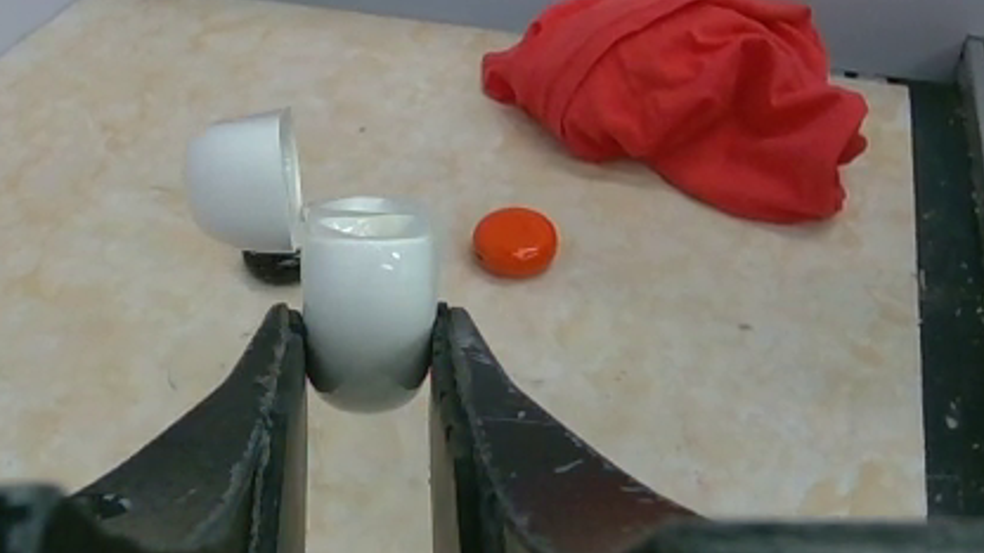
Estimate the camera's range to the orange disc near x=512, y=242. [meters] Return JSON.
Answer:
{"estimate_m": 0.528}
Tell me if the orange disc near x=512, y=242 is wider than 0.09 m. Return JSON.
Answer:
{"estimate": false}
